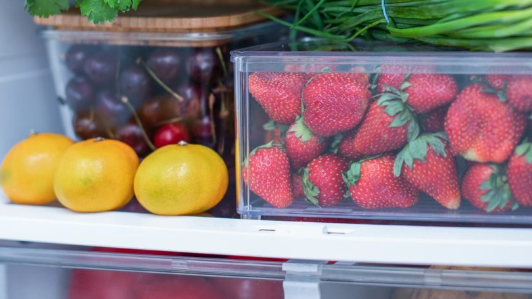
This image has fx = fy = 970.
range the strawberry at pixel (483, 125) to the wooden container lid at pixel (167, 21) (centimeters)	25.4
range the orange tangerine at pixel (181, 179) to the clear plastic container at pixel (431, 135) (centimeters)	17.4
range the spot at pixel (372, 75) to the spot at pixel (251, 89) (centimeters)	8.4
range the spot at pixel (178, 181) to the spot at pixel (157, 201) (centimeters)	2.0
the wooden container lid at pixel (167, 21) distance from lens (centimeters)	72.7
